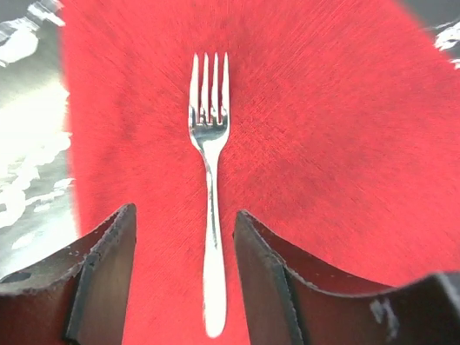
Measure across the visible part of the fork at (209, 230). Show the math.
Physical span ~ 17.4 cm
Opposite edges: (209, 96), (209, 335)
Apparent span = 335 - 96 = 239 px
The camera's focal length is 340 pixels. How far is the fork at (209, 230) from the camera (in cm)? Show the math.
Depth = focal length * physical span / apparent span = 340 * 17.4 / 239 = 24.8 cm
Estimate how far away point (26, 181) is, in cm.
24.1
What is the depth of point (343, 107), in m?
0.240
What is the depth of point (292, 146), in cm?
24.1
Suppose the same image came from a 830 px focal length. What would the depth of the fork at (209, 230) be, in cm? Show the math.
Depth = focal length * physical span / apparent span = 830 * 17.4 / 239 = 60.4 cm
